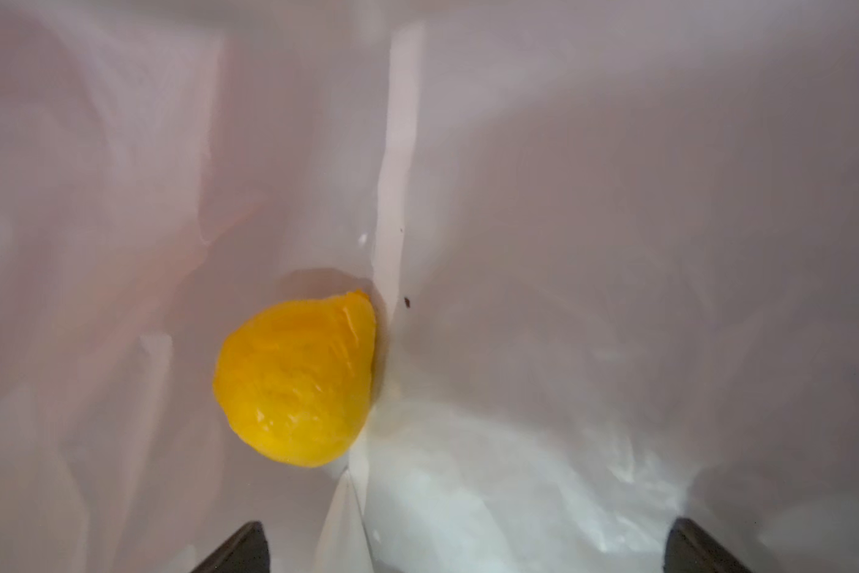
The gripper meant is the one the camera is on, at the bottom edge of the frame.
- Say how far the tool tip is from the plastic bag at (695, 182). Use inches.
= 3.7
